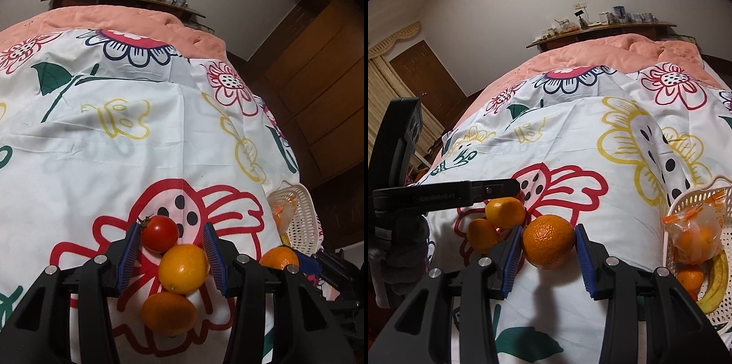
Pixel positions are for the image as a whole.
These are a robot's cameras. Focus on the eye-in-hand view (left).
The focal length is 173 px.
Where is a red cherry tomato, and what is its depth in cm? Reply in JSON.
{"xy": [159, 232], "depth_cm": 12.4}
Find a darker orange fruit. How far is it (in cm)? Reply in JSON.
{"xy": [169, 313], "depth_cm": 9.1}
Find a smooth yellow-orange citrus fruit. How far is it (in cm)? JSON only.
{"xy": [183, 268], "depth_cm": 10.4}
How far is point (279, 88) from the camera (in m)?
1.544
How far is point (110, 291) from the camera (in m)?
0.063
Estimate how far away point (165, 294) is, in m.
0.103
